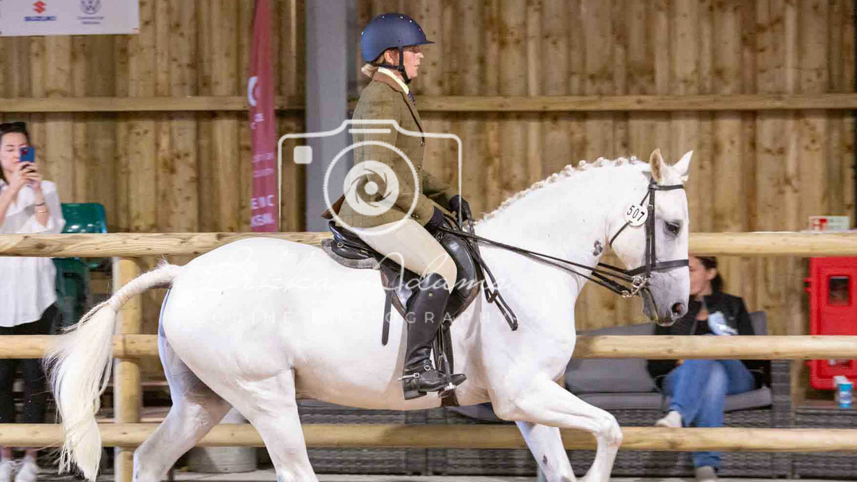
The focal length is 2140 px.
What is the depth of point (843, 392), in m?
13.49
